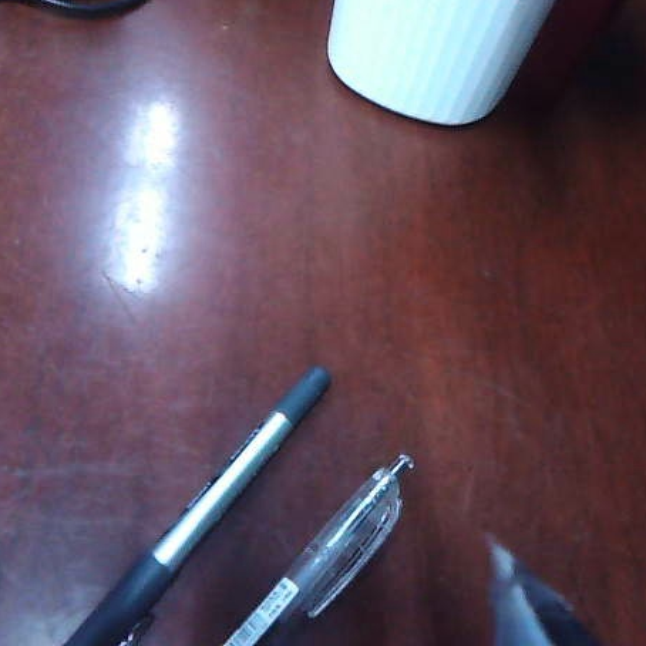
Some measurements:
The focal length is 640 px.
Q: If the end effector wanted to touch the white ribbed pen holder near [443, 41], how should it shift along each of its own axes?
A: You'd move 0.062 m to the right, 0.046 m up and 0.212 m forward.
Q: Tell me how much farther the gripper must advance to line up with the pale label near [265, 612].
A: 0.056 m or so.
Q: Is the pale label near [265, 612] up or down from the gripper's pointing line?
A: In the gripper's frame, pointing straight at the pale label near [265, 612] requires the gripper to move down.
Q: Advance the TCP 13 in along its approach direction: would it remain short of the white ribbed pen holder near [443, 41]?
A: no
